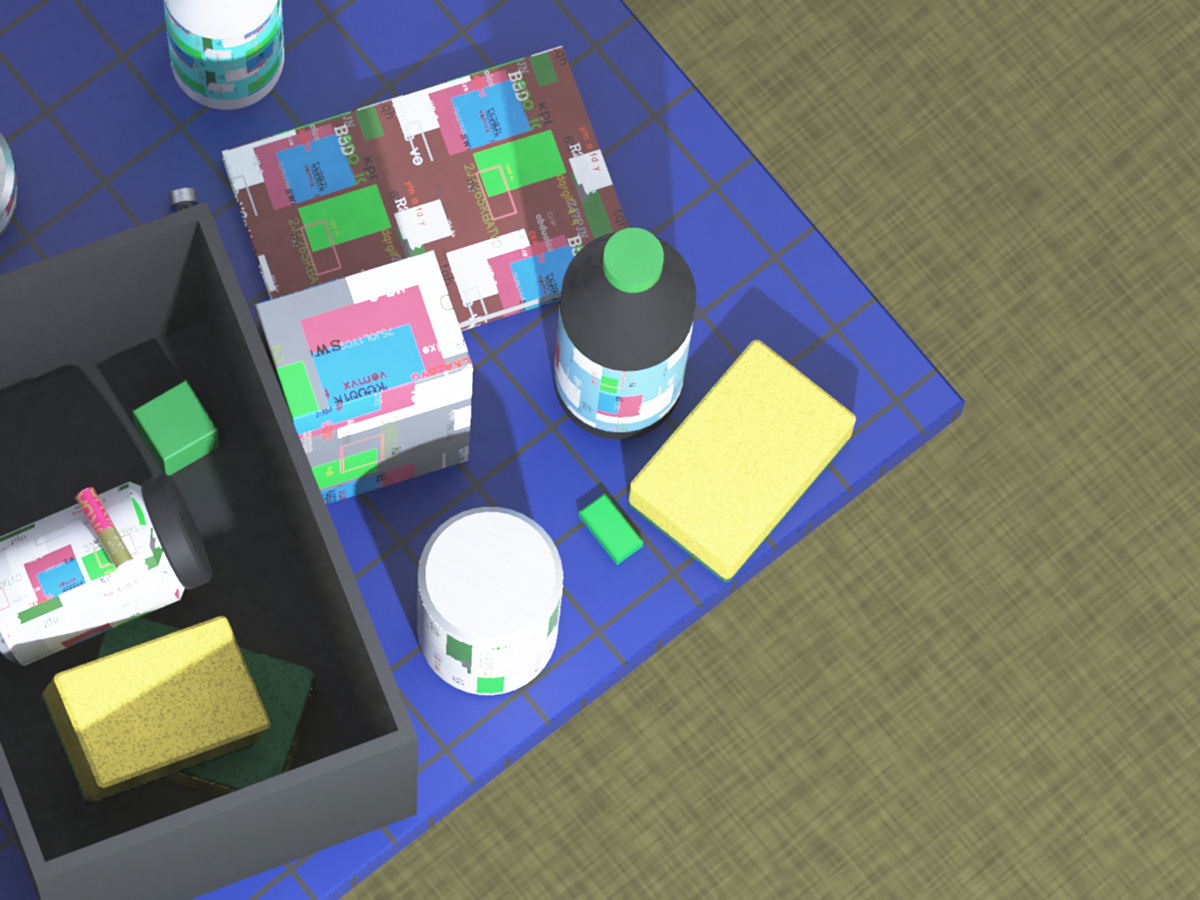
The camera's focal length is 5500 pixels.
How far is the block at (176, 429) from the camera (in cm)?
297.3
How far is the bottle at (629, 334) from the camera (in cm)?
283.3
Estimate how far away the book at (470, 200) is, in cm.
297.9
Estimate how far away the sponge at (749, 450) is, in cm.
293.3
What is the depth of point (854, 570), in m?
3.782
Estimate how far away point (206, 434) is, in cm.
289.8
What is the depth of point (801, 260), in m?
2.974
